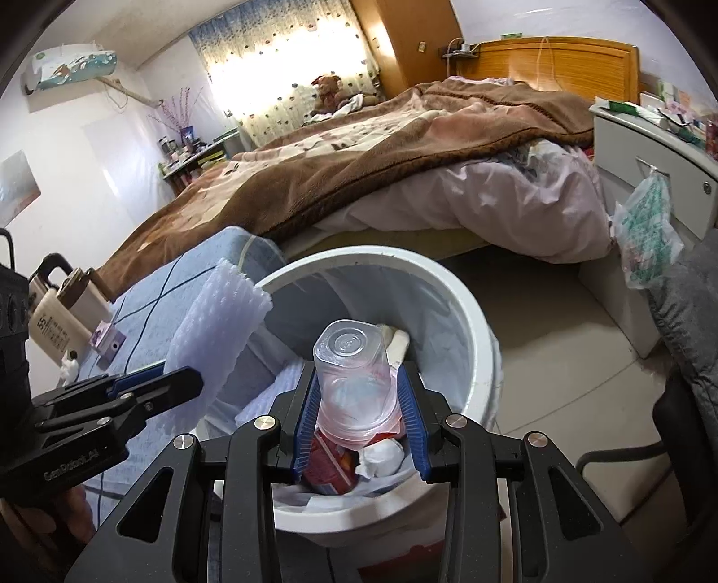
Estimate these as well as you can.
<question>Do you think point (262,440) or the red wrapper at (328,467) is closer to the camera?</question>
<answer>Point (262,440)</answer>
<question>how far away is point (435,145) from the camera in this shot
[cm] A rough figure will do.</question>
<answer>56 cm</answer>
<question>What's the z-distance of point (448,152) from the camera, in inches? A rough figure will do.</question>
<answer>19 in</answer>
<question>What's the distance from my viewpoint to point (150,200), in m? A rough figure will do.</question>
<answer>1.71 m</answer>
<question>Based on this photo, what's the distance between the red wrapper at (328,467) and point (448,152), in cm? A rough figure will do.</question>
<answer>58 cm</answer>
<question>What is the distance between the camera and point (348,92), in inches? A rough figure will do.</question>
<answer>78 in</answer>
